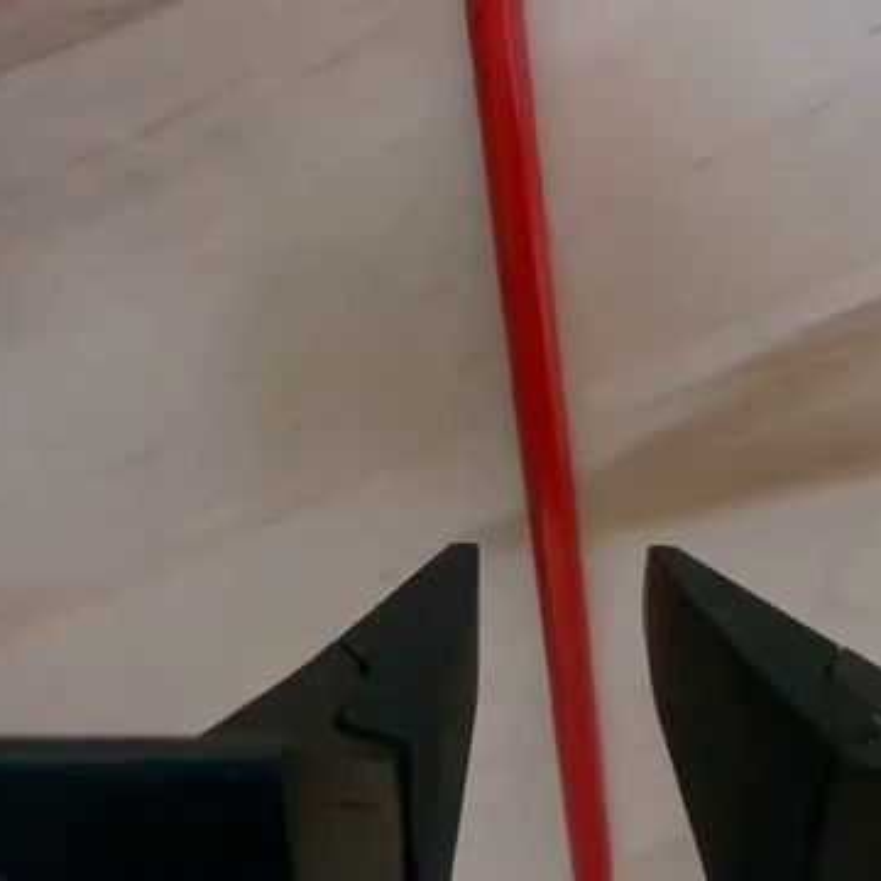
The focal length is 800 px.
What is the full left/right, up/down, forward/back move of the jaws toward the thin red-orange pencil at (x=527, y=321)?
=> Left by 0.7 cm, then up by 3.3 cm, then forward by 1.9 cm
